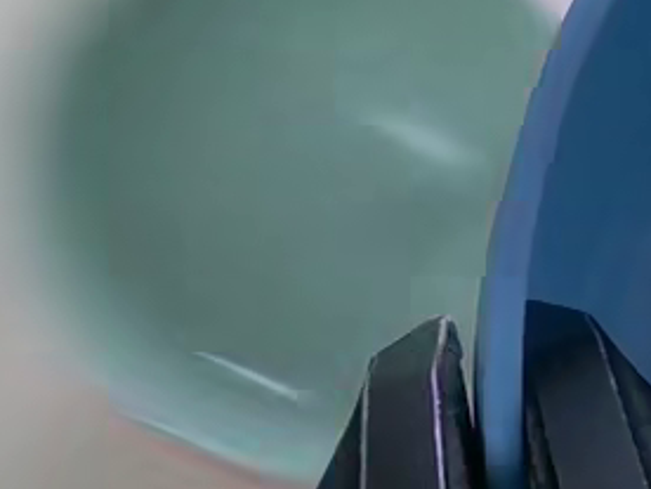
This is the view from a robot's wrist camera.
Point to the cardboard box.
The camera can't see the cardboard box from here.

Camera distance of the green bowl @ (281, 173)? Report lengths in inches. Tell me briefly.
Estimated at 9.9 inches.

